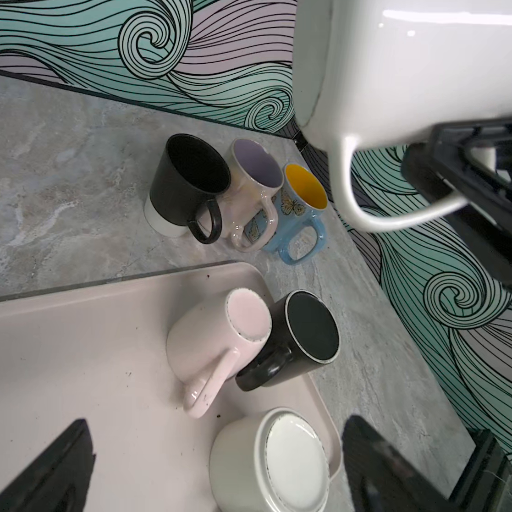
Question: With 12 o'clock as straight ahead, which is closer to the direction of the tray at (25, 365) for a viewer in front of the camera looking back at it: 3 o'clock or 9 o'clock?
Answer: 3 o'clock

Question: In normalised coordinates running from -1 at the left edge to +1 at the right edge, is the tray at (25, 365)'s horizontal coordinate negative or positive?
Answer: negative

